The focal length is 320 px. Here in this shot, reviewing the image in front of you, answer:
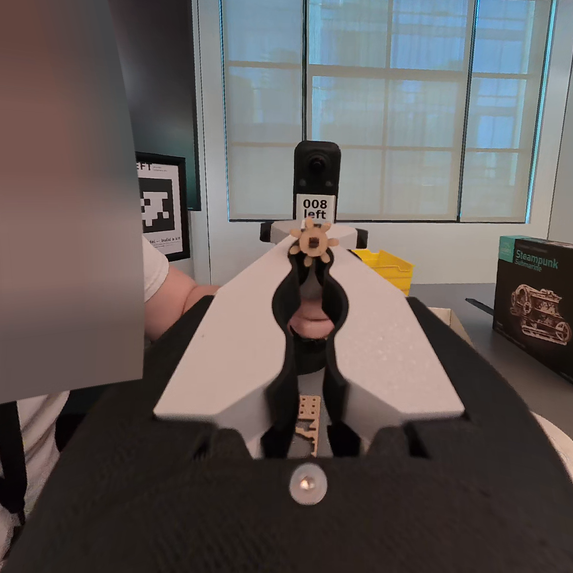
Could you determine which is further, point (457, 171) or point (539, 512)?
point (457, 171)

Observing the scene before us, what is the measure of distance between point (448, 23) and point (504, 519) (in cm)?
379.8

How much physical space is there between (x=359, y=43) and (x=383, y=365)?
346.1 cm

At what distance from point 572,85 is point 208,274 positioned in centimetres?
380.8

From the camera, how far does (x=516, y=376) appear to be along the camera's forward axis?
41.8 cm

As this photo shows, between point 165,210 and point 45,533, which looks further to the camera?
point 165,210

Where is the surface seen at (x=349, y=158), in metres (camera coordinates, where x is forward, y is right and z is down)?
(2.918, 0.604, -1.223)

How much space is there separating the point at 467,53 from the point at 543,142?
1.122 metres

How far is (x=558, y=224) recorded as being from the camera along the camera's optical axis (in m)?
2.873

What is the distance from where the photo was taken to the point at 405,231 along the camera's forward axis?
9.860ft

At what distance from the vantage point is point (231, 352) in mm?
80

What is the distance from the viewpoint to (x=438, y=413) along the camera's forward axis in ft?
0.210

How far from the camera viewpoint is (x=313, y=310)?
10.86 inches

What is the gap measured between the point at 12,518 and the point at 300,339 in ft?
1.042

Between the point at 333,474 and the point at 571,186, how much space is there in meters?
3.853

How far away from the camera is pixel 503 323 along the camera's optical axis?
528mm

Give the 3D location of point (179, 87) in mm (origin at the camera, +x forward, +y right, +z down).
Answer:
(1384, -462, -876)

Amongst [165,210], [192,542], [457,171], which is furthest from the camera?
[457,171]

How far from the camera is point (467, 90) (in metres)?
2.740

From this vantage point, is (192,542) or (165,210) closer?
(192,542)

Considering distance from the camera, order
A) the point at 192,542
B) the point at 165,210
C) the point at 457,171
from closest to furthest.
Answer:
1. the point at 192,542
2. the point at 165,210
3. the point at 457,171

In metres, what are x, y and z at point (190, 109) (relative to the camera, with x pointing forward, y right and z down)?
(1.411, -0.420, -0.794)

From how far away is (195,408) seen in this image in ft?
0.227
